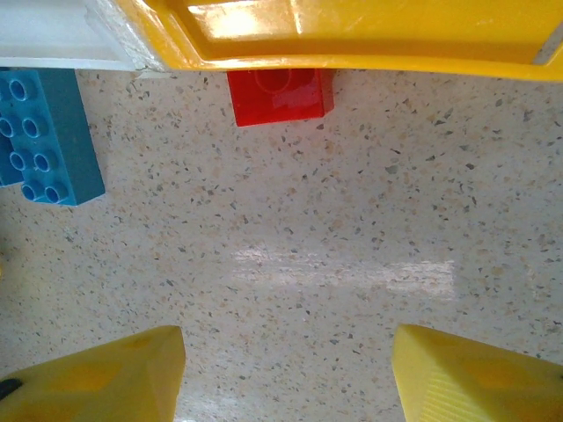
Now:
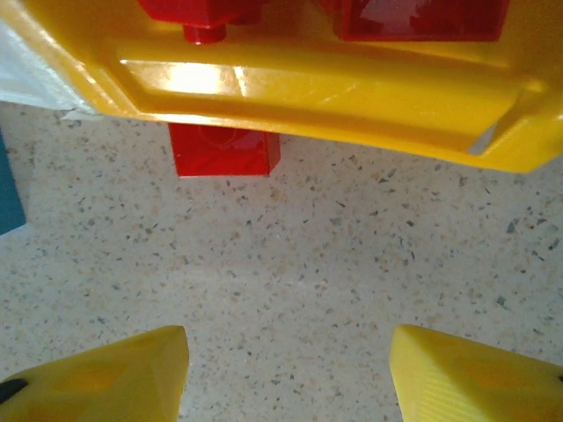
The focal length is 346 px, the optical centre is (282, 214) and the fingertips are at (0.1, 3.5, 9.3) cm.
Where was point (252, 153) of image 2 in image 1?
[307, 101]
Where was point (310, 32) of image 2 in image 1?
out of view
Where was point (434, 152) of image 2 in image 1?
[493, 69]
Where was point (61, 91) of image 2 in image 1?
[136, 48]
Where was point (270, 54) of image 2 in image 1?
out of view
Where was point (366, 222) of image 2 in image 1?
[423, 169]
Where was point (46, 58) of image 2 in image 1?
[125, 10]
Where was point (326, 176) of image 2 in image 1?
[380, 123]
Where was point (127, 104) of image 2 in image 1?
[193, 52]
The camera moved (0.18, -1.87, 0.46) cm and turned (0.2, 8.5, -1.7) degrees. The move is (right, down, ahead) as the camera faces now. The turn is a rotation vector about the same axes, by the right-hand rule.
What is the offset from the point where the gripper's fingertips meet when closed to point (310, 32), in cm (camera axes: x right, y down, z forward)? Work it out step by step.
Match in image 1: out of view, so can't triangulate
Depth ≈ 7.7 cm
Right of the camera = (x − centre x) × depth / focal length = (310 − 282) × 7.7 / 346 = 0.6 cm
Down from the camera = (y − centre y) × depth / focal length = (32 − 214) × 7.7 / 346 = -4.1 cm
From the fingertips = (right, down, depth) − fingertips = (0.6, -4.1, 7.7) − (0.1, 3.5, 9.3) = (0.5, -7.6, -1.6) cm
Between the fingers? no
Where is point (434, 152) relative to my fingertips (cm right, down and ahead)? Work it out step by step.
Match in image 1: (493, 69)
Lens distortion: small
With the camera's turn undone = (493, 69) rotated by (-0.2, -8.5, 1.7) degrees = (432, 86)
Shift in y = 86 − 152 = -66 px
Pixels from centre = 86 − 214 = -128 px
Depth = (focal length × move down − pixels from centre × move ahead) / shift = (346 × (-1.87) − (-128) × 0.46) / (-66) = (-647.02 − (-58.88)) / (-66) = -588.14 / (-66) = 8.9 cm
Right of the camera = (x − centre x) × depth / focal length = (434 − 282) × 8.9 / 346 = 3.9 cm
Down from the camera = (y − centre y) × depth / focal length = (152 − 214) × 8.9 / 346 = -1.6 cm
From the fingertips = (right, down, depth) − fingertips = (3.9, -1.6, 8.9) − (0.1, 3.5, 9.3) = (3.8, -5.1, -0.4) cm
Between the fingers? no
